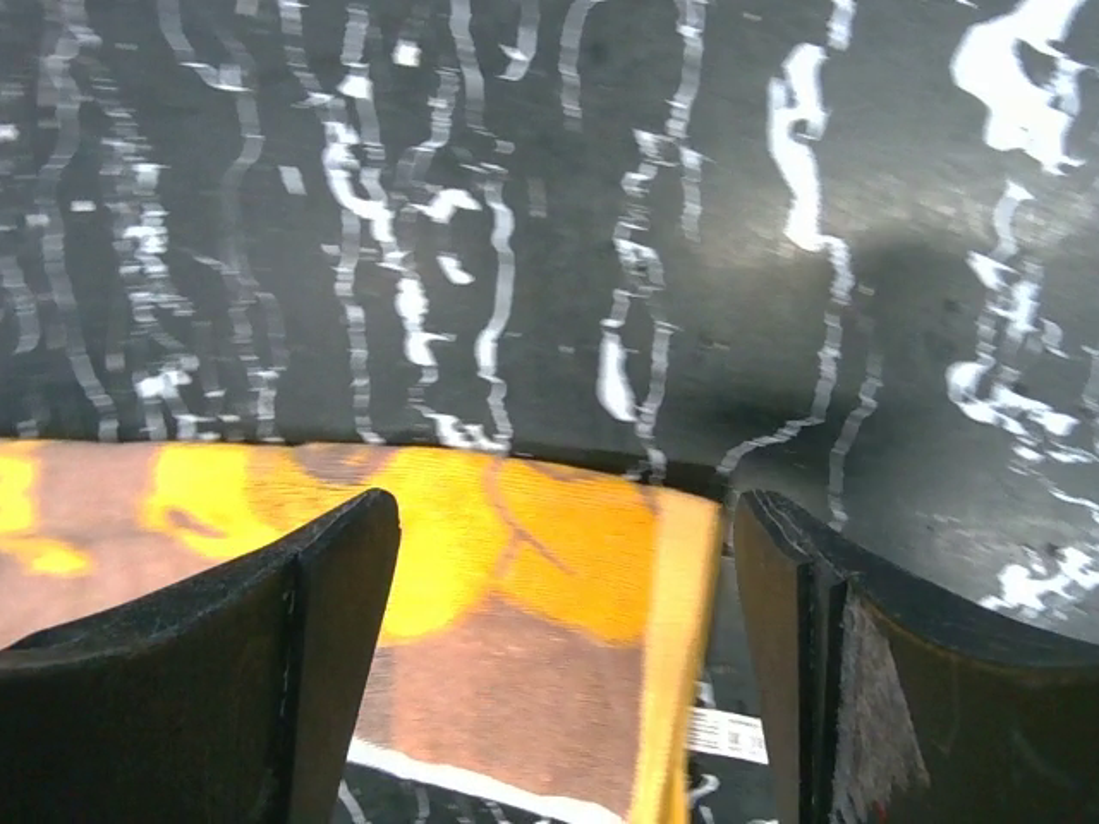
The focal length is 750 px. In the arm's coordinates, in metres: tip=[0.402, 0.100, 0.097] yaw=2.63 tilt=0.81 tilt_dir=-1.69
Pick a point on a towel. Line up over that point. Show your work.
Towel: pixel (531, 685)
Where the gripper would land: (673, 439)
Offset right in the picture: about -0.046 m
Offset up in the picture: about -0.084 m
Picture right, in the arm's axes = (cos(yaw), sin(yaw)) = (cos(2.63), sin(2.63)) = (-0.872, 0.490)
Picture up, in the arm's axes = (-sin(yaw), cos(yaw)) = (-0.490, -0.872)
Move = offset right * picture right + offset up * picture up = -0.046 * (-0.872, 0.490) + (-0.084) * (-0.490, -0.872) = (0.081, 0.051) m
Target = tip + move = (0.402, 0.100) + (0.081, 0.051) = (0.483, 0.151) m
Length of the move = sqrt(0.081^2 + 0.051^2) = 0.096 m
Lined up to begin with (within 0.02 m)? 0.096 >= 0.02, so no
